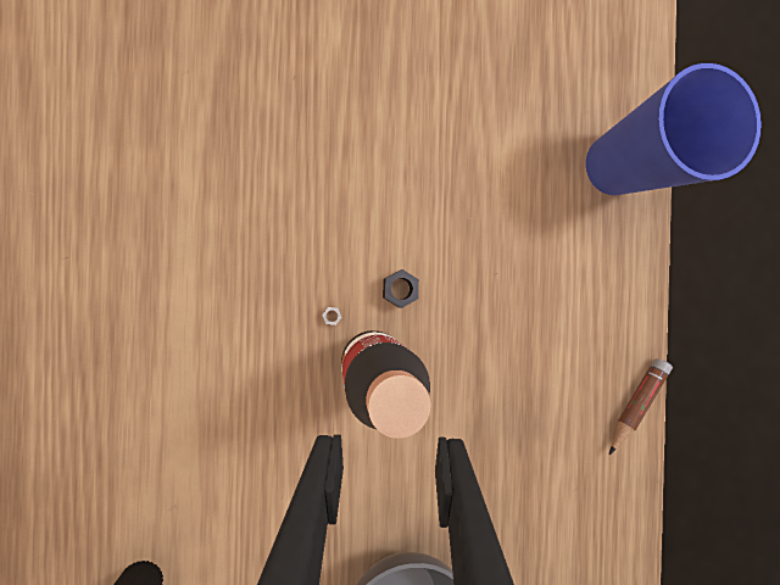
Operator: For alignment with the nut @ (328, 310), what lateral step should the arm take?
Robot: Roughly 4.9 cm left for the nut @ (328, 310).
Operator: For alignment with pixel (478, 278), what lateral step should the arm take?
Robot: Roughly 6.8 cm right for pixel (478, 278).
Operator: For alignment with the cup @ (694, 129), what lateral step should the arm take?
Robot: Roughly 22.0 cm right for the cup @ (694, 129).
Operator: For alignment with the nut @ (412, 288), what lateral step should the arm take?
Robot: Roughly 1.4 cm right for the nut @ (412, 288).
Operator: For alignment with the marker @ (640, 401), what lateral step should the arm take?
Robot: Roughly 20.5 cm right for the marker @ (640, 401).
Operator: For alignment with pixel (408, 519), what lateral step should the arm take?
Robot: Roughly 1.3 cm right for pixel (408, 519).
